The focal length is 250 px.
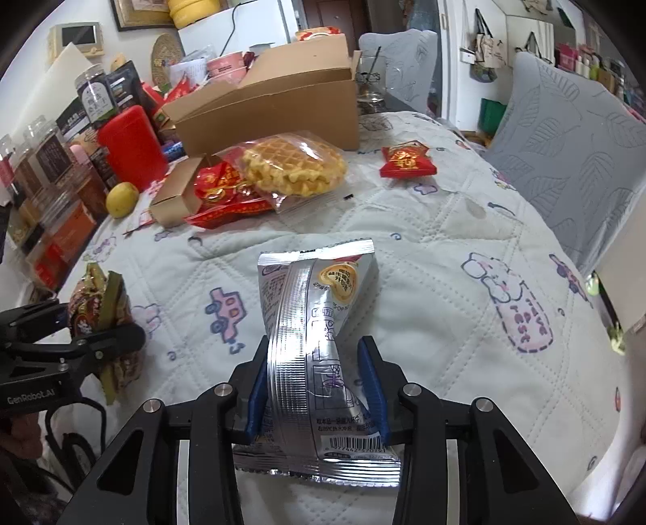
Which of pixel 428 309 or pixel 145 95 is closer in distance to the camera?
pixel 428 309

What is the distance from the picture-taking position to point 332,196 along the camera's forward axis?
207mm

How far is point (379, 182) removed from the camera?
0.213 meters

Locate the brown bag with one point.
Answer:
[93,299]

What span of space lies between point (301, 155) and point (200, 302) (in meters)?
0.138

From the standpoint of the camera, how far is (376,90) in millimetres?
405

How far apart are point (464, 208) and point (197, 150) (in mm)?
319

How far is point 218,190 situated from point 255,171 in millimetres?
45

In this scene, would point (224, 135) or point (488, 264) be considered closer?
point (488, 264)

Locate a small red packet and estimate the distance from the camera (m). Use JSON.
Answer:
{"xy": [408, 162], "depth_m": 0.196}

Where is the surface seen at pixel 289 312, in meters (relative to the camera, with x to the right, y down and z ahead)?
(-0.011, 0.014, 0.095)

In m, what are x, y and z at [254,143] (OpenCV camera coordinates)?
(-0.054, -0.113, 0.187)

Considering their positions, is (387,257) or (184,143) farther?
(184,143)

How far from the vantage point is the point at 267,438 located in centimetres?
7.9

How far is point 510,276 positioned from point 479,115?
2241mm

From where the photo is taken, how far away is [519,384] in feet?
0.288

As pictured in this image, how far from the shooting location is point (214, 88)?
1.070 ft

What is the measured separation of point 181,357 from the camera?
0.139 metres

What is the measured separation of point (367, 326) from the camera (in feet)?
0.425

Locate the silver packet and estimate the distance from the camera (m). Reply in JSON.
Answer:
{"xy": [319, 291], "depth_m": 0.100}
